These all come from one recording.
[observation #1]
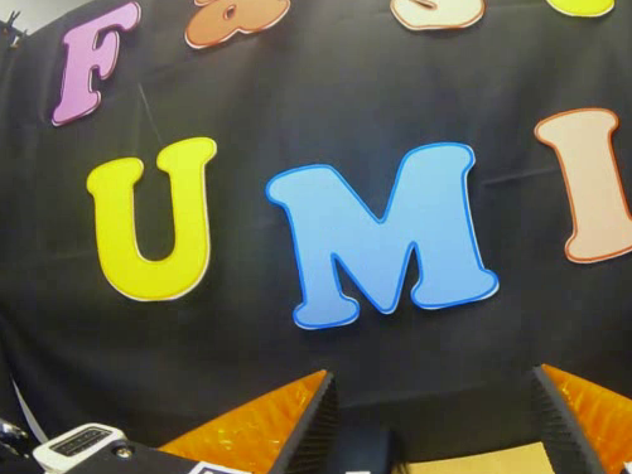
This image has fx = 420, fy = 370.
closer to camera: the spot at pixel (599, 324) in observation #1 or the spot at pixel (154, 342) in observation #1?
the spot at pixel (599, 324) in observation #1
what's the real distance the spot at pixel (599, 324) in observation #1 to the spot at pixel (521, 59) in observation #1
about 0.575 m
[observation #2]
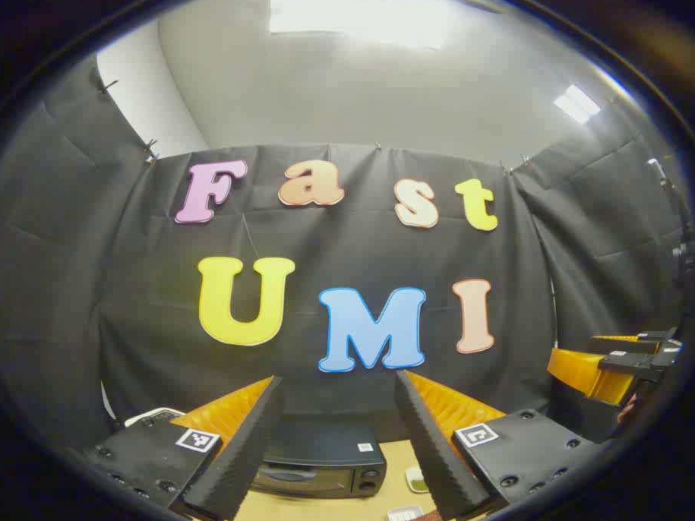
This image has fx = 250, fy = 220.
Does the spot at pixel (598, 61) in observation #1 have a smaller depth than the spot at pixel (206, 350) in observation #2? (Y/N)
Y
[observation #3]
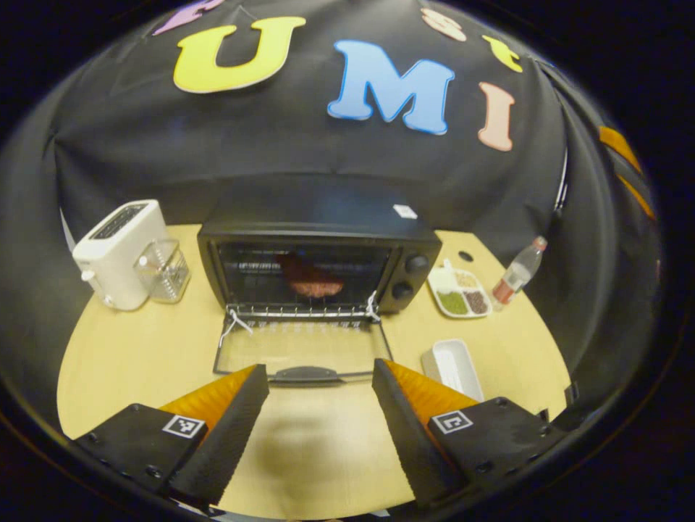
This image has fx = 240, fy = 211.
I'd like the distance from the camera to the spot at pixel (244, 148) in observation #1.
about 0.695 m
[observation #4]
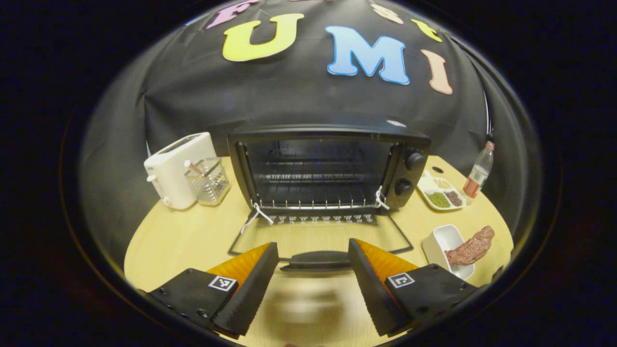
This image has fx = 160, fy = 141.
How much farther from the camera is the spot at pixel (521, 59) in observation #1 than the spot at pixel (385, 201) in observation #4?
0.326 m
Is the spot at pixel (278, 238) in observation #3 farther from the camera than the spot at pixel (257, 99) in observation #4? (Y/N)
N
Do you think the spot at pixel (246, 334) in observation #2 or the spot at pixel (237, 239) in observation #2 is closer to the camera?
the spot at pixel (246, 334) in observation #2
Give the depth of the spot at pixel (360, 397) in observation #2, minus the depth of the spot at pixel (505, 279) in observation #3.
0.243 m
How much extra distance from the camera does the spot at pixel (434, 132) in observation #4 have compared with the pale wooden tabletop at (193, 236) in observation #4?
about 0.264 m
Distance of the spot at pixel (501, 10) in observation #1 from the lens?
about 0.620 m
